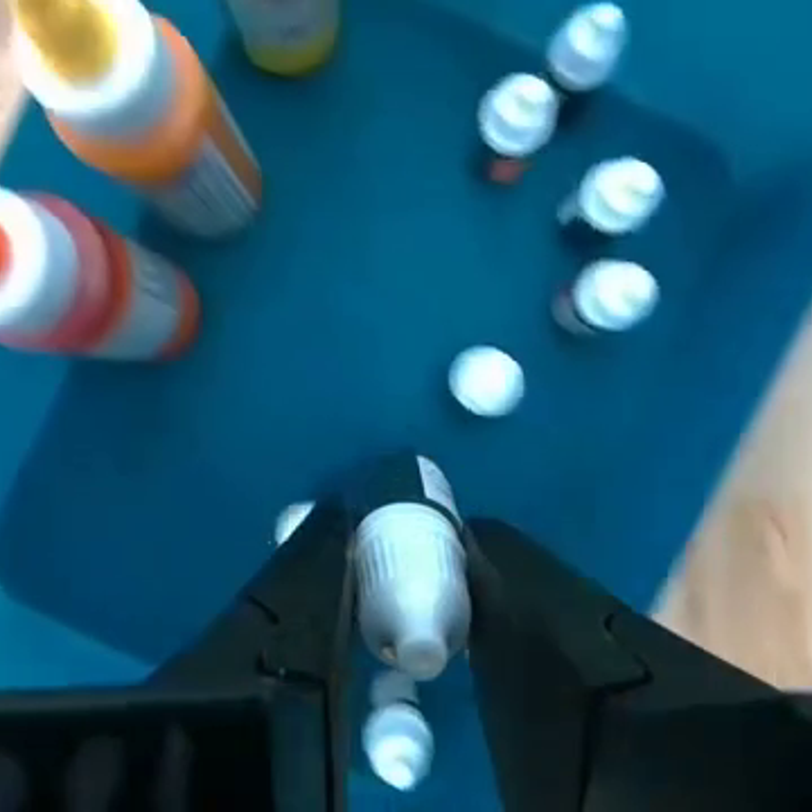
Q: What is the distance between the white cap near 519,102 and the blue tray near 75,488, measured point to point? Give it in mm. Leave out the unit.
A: 179
